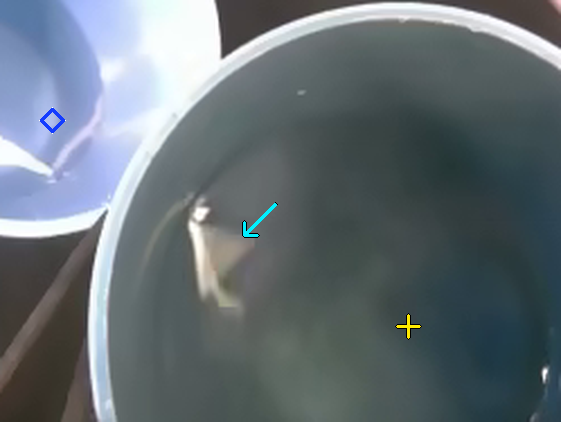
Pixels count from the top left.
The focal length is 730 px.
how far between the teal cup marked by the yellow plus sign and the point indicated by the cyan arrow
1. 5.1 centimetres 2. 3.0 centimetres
2
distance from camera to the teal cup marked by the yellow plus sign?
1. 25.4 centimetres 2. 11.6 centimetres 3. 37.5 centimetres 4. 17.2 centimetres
2
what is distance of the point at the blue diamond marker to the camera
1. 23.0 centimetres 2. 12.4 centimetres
1
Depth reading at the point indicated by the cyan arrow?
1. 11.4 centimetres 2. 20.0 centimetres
1
